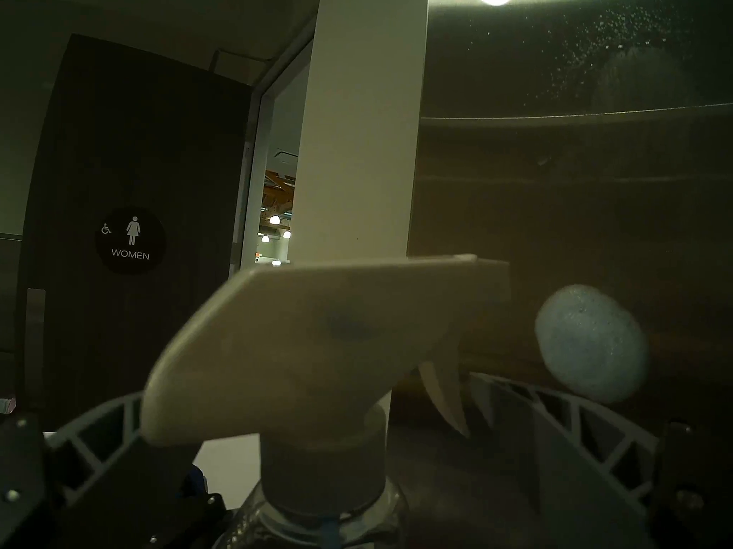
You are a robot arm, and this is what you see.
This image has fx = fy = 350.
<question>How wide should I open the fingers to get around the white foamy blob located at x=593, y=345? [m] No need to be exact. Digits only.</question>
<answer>0.04</answer>
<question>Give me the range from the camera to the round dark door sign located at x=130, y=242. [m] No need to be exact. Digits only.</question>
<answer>1.45</answer>
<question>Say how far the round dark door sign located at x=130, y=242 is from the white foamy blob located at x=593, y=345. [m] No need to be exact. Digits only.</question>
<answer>1.72</answer>
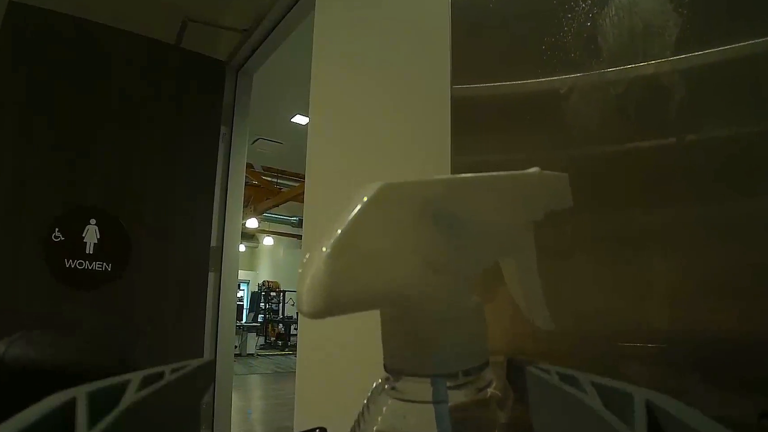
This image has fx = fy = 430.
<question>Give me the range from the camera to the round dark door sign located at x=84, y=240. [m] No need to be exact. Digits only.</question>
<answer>1.49</answer>
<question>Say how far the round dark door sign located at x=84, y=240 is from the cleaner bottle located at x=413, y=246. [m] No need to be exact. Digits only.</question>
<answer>1.70</answer>
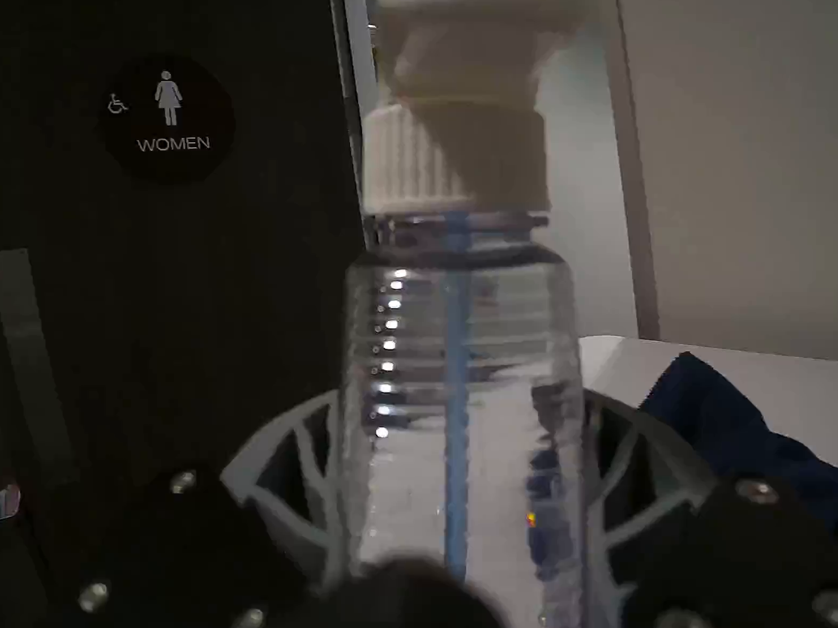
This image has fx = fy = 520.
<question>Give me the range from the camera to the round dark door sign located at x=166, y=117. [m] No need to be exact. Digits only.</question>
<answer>1.12</answer>
